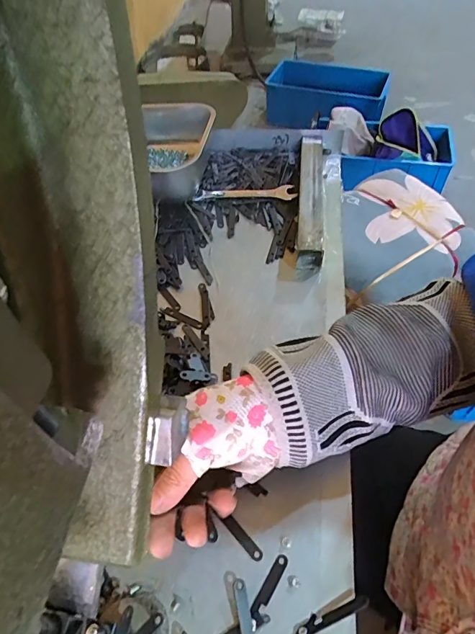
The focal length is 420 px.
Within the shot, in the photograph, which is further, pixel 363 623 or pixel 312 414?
pixel 363 623

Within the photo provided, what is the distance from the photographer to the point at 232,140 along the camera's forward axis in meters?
0.64

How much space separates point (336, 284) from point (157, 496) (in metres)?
0.30

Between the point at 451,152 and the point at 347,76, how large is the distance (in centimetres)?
65.5

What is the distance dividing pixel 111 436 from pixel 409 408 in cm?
23.7

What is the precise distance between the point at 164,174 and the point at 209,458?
356 millimetres

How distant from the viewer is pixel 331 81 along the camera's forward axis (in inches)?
83.83

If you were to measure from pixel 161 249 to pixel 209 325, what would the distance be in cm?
12.7

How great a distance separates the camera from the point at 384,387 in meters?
0.30

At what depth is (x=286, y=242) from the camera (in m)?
0.51

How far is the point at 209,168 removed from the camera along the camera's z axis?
0.60 metres

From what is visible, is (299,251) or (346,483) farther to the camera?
(299,251)

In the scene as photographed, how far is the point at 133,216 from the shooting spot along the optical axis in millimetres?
125

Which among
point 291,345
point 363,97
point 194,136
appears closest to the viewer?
point 291,345

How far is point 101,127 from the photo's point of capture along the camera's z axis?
11.3 centimetres

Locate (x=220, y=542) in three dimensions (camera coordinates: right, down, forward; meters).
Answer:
(-0.013, 0.170, 0.316)

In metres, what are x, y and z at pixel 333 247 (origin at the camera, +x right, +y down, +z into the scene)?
(0.116, -0.084, 0.503)

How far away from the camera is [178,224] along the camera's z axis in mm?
539

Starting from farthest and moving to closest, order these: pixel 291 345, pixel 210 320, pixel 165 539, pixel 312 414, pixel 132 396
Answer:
pixel 210 320
pixel 291 345
pixel 312 414
pixel 165 539
pixel 132 396

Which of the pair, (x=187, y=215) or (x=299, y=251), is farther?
(x=187, y=215)

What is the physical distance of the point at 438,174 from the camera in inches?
65.91

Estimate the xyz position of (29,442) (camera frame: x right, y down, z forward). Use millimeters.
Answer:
(-44, 27, 89)
